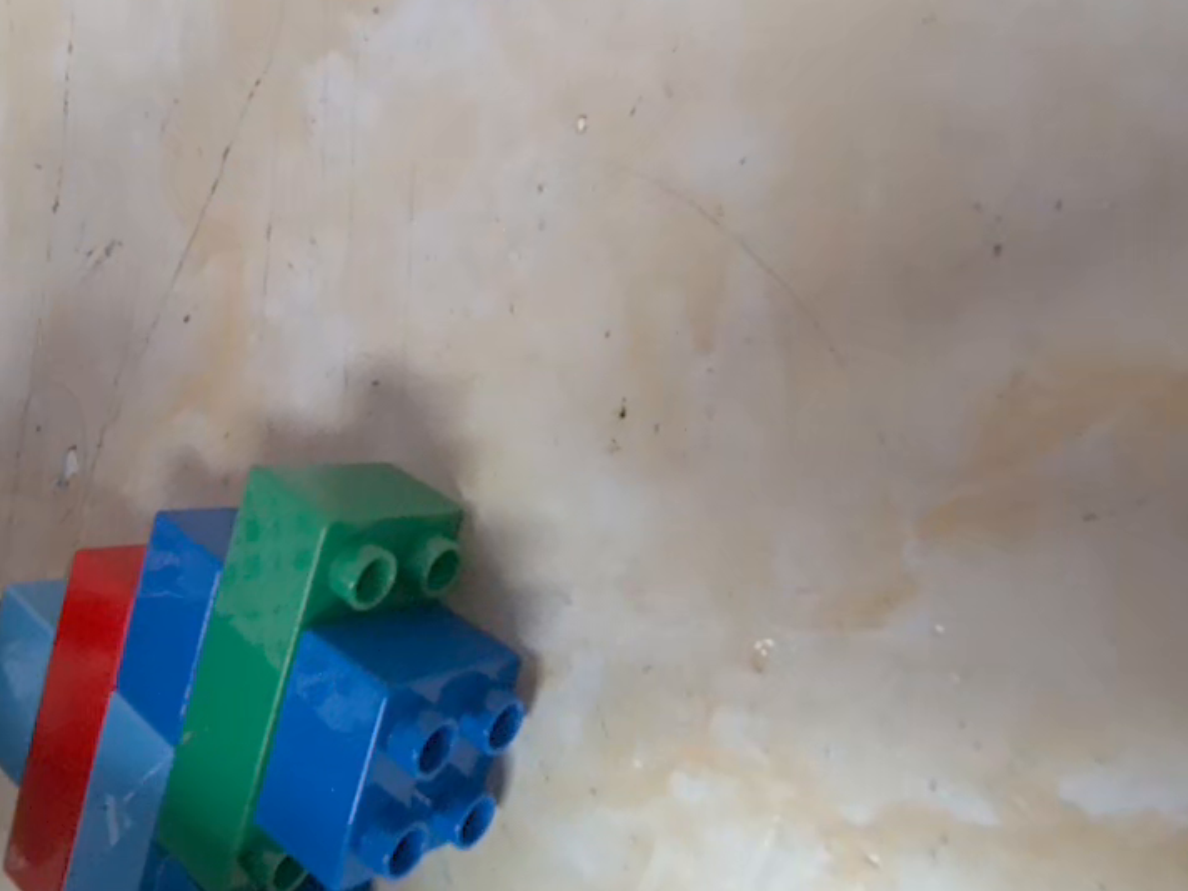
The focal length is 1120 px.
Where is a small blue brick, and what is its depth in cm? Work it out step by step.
Pixel: (402, 718)
Edge pixels: (278, 719), (486, 773)
Size in pixels = sqrt((486 - 278)**2 + (773 - 719)**2) = 215 px
Physical size ~ 3.4 cm
Distance = focal length * physical size / size in pixels = 1120 * 3.4 / 215 = 17.7 cm
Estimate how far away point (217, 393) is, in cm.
23.0
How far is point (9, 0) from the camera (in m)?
0.28
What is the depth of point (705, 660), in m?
0.17
